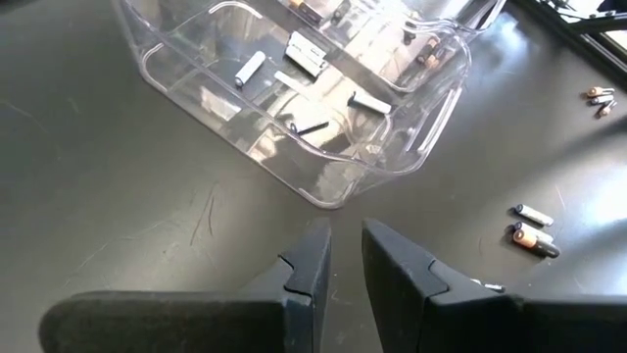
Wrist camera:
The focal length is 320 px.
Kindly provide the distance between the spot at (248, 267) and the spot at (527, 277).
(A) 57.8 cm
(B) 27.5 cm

B

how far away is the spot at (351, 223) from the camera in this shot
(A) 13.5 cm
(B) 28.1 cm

B

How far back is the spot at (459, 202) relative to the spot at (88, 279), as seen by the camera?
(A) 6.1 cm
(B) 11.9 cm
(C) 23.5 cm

B

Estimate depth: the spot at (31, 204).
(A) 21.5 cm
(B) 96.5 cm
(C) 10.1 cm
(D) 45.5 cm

A

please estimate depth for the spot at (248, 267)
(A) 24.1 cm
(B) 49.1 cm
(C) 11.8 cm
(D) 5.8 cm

A

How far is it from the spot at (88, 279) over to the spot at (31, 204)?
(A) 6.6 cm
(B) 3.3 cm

A

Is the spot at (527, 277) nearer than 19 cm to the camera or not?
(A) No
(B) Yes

A

